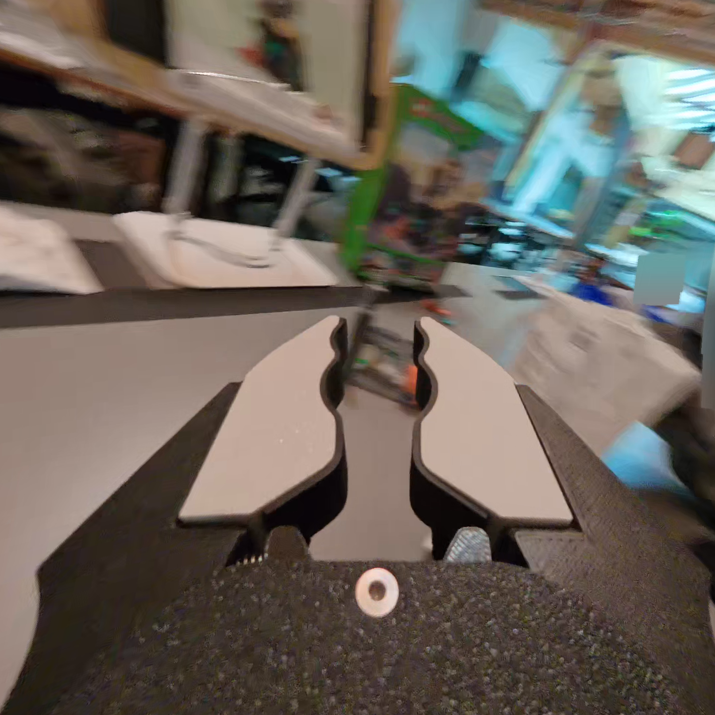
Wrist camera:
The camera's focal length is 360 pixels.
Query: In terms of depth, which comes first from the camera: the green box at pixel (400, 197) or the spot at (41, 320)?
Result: spot at (41, 320)
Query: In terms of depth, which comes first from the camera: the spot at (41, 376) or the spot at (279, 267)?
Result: spot at (41, 376)
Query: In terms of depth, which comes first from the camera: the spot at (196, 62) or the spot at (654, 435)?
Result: spot at (196, 62)
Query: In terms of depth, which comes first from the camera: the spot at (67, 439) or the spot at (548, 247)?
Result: spot at (67, 439)
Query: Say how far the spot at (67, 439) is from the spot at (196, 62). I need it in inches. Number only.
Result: 12.3
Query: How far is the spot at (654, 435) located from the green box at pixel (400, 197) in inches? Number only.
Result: 21.6
